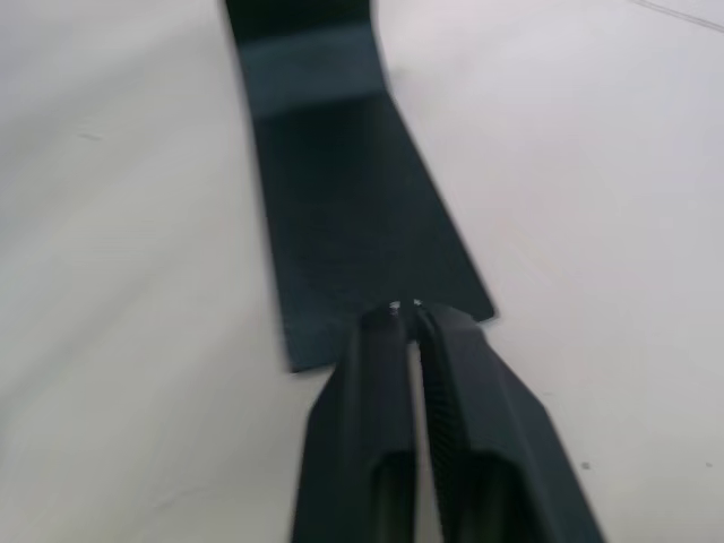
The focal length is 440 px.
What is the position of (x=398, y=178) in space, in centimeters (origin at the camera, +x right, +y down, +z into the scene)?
(1.1, -2.6, 12.5)

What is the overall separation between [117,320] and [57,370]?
0.056 ft

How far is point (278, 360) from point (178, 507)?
3.4 cm

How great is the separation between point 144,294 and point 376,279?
0.06m

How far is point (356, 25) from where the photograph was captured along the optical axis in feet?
0.48

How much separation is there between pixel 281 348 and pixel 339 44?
10.5cm

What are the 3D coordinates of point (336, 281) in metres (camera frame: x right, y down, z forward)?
(-0.006, 0.003, 0.108)

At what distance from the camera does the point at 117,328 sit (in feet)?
0.36

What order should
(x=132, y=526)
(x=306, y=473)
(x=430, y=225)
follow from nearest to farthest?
(x=306, y=473) → (x=132, y=526) → (x=430, y=225)

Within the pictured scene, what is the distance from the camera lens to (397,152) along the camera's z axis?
0.429 feet

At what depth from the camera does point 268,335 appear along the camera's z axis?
0.339 feet

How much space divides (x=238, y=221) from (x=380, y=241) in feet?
0.13

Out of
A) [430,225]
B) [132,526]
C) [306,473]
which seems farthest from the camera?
[430,225]

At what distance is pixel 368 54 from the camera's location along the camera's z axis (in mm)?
147

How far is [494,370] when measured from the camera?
0.224 feet

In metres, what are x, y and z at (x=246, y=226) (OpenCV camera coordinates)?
(-0.030, -0.012, 0.117)

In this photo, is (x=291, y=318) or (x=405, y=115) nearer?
(x=291, y=318)

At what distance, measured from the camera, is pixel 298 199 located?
12.2 centimetres

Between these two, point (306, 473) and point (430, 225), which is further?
point (430, 225)

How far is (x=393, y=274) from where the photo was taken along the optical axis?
11.0 cm

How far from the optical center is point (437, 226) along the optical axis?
0.12 m

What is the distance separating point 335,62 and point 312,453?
0.13 meters

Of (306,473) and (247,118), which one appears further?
(247,118)
